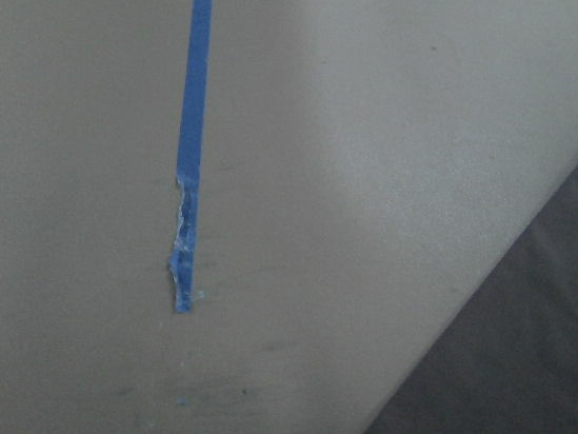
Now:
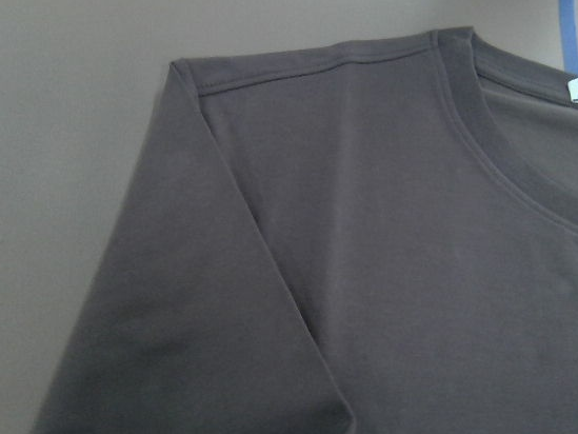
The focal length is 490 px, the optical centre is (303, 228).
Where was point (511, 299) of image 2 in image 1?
out of view
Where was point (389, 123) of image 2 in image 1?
out of view
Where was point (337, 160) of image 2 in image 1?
out of view
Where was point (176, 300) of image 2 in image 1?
out of view
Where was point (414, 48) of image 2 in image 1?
out of view
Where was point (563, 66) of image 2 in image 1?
out of view
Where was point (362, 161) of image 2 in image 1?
out of view
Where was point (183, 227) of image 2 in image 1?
out of view
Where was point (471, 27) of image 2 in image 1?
out of view
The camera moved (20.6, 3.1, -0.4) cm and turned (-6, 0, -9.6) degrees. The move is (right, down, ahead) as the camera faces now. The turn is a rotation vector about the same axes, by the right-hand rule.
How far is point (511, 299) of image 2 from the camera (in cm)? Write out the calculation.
Match in image 1: out of view, so can't triangulate
Estimated depth ≈ 21.5 cm
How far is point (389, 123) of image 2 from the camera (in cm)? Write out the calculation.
Match in image 1: out of view, so can't triangulate
Estimated depth ≈ 24.1 cm
